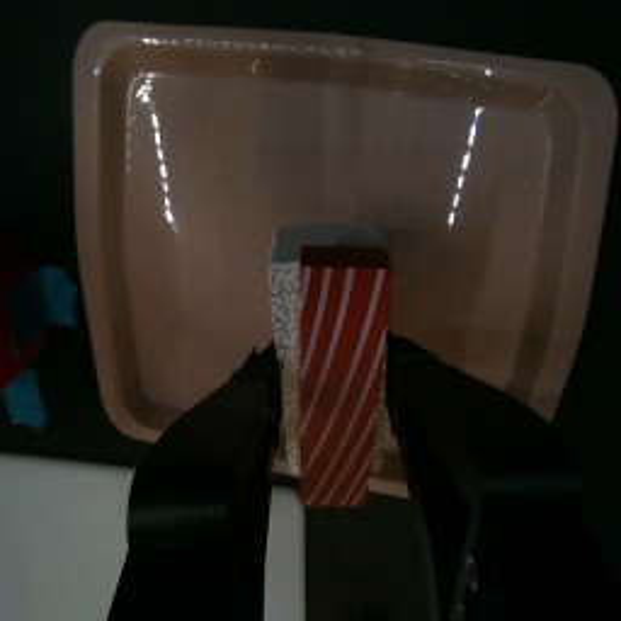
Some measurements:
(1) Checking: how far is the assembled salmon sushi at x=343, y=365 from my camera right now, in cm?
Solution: 12.0 centimeters
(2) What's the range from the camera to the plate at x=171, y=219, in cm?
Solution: 17.9 centimeters
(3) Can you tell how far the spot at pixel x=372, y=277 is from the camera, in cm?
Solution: 11.0 centimeters
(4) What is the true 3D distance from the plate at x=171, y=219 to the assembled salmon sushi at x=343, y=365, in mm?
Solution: 106 millimeters
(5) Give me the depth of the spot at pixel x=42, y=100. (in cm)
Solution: 17.4 centimeters
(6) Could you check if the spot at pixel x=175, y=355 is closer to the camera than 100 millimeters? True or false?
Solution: False
